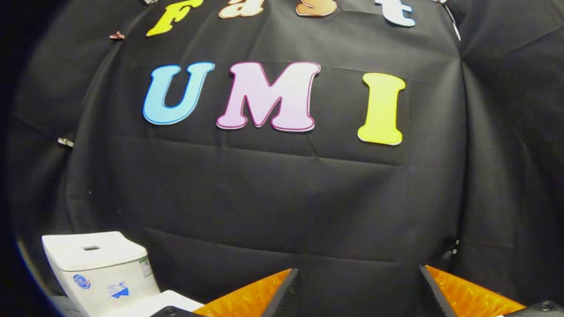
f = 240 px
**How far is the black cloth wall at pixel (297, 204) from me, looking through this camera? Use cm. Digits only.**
79.8

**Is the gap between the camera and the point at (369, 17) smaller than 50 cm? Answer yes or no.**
no

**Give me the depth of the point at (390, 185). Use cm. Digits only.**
75.8

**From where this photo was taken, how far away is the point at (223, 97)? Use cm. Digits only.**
94.0

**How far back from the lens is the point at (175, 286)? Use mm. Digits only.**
774

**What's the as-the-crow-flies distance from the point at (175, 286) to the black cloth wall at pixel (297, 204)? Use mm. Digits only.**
643

